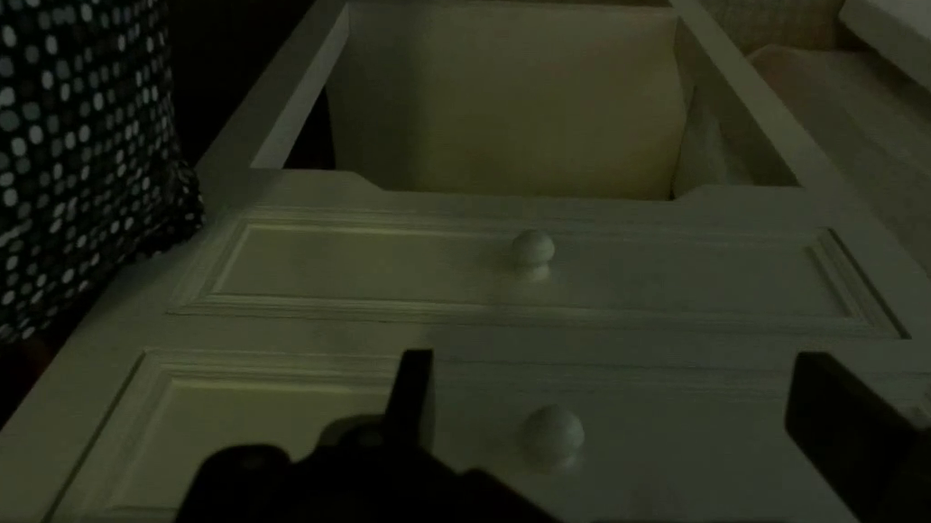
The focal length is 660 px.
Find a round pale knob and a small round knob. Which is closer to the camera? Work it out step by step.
Round pale knob: at (548, 440), depth ≈ 21.1 cm
Small round knob: at (533, 246), depth ≈ 29.1 cm
Depths: 21.1 < 29.1
Closer to the camera: round pale knob
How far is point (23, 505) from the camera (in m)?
0.197
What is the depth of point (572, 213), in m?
0.331
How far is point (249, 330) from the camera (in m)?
0.262
